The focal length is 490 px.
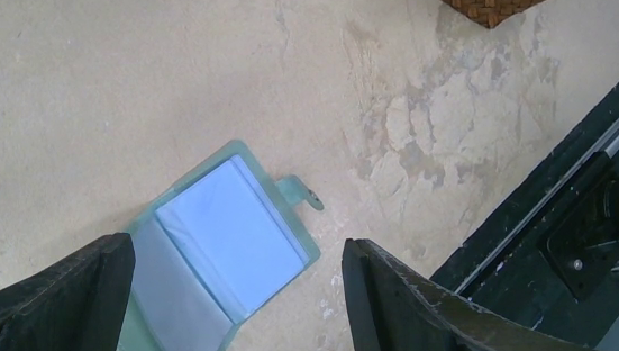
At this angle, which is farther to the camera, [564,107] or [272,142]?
[564,107]

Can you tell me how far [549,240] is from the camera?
1.470 ft

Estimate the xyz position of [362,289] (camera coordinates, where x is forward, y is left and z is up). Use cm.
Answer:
(12.5, -1.3, -2.9)

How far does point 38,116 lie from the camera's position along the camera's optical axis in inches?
11.23

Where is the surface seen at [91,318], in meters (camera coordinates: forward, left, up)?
(0.107, 0.050, -0.033)

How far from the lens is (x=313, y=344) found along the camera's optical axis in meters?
0.355

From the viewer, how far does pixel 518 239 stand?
445 millimetres

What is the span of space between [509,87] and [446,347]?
42.9 cm

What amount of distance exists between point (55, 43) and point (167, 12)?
0.253 ft

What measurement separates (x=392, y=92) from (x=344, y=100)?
46 millimetres

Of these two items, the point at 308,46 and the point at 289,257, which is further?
the point at 308,46

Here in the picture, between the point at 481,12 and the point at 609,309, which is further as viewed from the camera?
the point at 609,309

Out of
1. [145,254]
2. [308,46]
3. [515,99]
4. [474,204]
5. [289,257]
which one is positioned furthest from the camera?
[515,99]

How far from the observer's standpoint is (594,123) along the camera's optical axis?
50.2 centimetres

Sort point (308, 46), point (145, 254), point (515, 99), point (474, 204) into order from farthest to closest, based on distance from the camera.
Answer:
point (515, 99)
point (474, 204)
point (308, 46)
point (145, 254)

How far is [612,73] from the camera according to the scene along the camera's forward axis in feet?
1.709

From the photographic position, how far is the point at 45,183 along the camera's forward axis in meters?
0.284

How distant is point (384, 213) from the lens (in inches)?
15.32

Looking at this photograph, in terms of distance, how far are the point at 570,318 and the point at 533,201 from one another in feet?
0.355

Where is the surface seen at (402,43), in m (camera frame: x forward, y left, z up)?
(0.409, -0.076, 0.110)

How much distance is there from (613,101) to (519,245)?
19.9 cm

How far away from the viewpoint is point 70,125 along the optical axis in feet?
0.960

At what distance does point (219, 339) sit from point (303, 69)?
0.202 m
